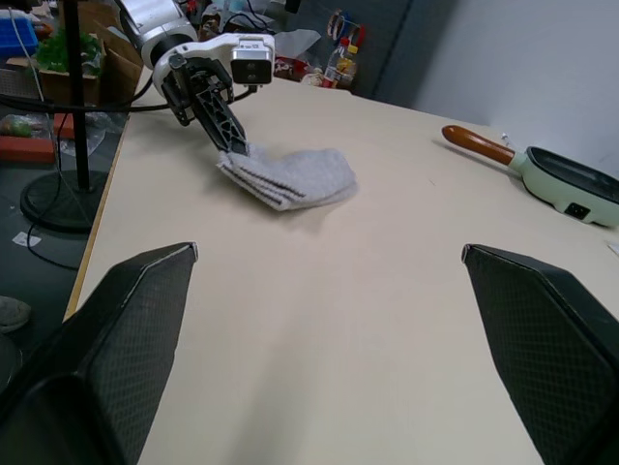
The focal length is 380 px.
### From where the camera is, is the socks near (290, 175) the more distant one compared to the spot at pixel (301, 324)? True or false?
true

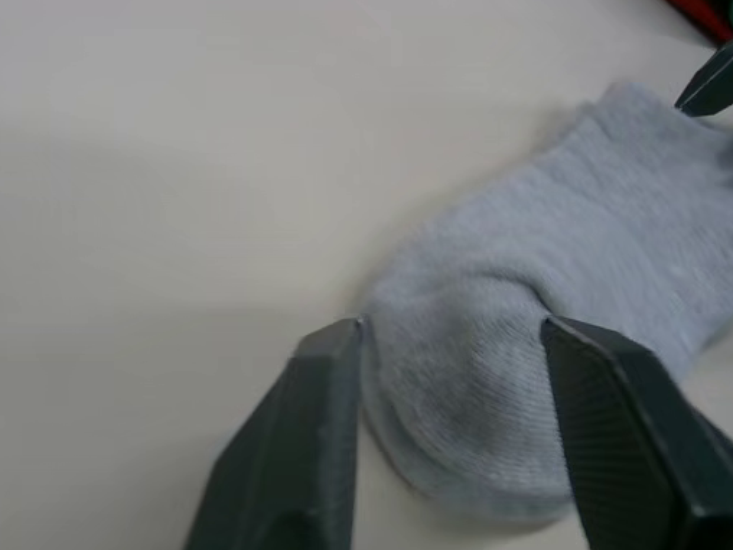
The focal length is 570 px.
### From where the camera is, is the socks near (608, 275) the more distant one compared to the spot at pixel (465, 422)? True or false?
true

